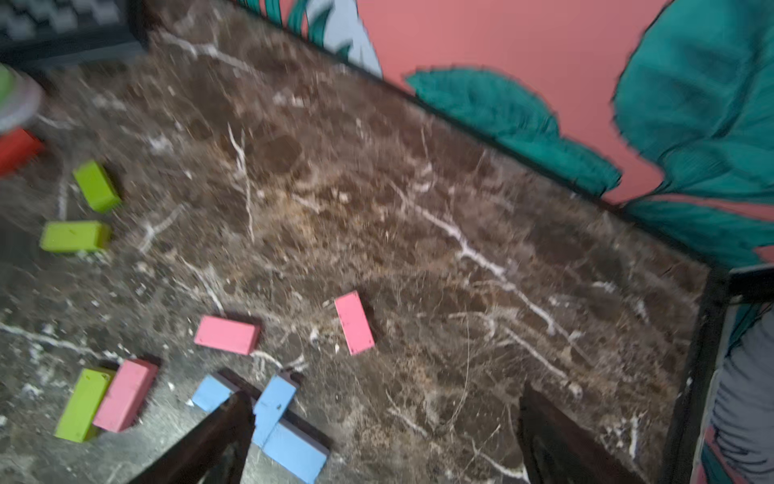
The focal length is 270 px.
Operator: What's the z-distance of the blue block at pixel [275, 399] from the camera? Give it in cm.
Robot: Looks like 28.2 cm.
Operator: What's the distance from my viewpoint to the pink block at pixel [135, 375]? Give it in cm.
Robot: The depth is 28.3 cm.
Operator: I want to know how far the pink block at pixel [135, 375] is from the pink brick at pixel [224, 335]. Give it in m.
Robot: I get 0.094 m.
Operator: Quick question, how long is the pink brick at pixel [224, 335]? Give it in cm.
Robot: Around 6.4 cm long.
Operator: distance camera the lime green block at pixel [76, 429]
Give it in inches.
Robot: Roughly 10.5 in from the viewpoint.
